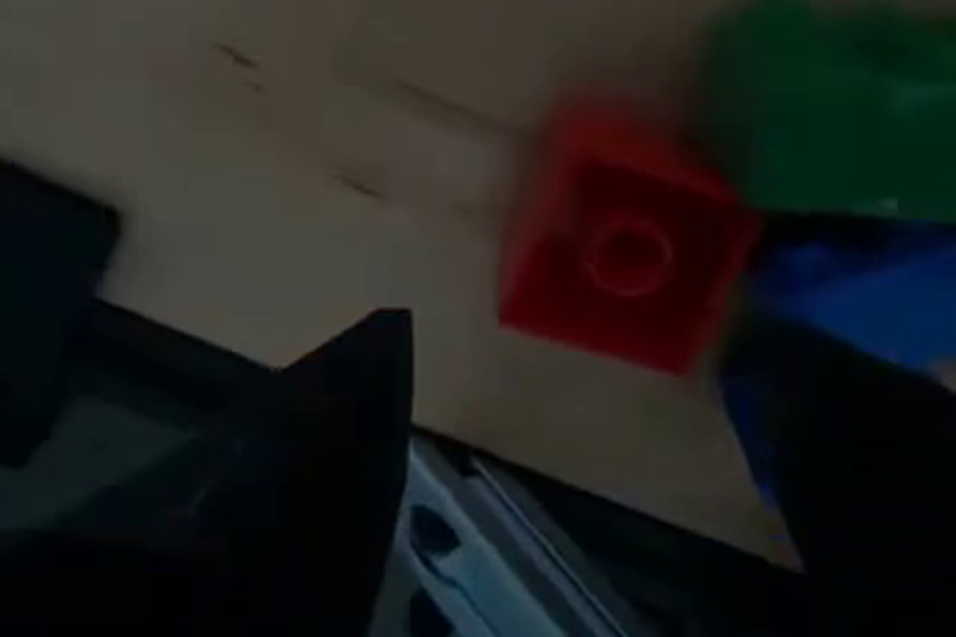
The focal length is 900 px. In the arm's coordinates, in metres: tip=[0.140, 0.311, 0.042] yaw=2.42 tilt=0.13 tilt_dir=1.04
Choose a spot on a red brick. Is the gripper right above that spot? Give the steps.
Red brick: pixel (624, 253)
Where the gripper would land: (575, 241)
Gap right in the picture ~ 0.007 m
Gap up in the picture ~ -0.003 m
Picture right, in the arm's axes = (cos(yaw), sin(yaw)) = (cos(2.42), sin(2.42)) = (-0.751, 0.661)
Picture up, in the arm's axes = (-sin(yaw), cos(yaw)) = (-0.661, -0.751)
Move = gap right * picture right + gap up * picture up = 0.007 * (-0.751, 0.661) + (-0.003) * (-0.661, -0.751) = (-0.003, 0.007) m
Goal = tip + move = (0.140, 0.311) + (-0.003, 0.007) = (0.137, 0.318) m
Length of the move = sqrt((-0.003)**2 + 0.007**2) = 0.008 m
Lined up (within 0.02 m)? 0.008 < 0.02, so yes
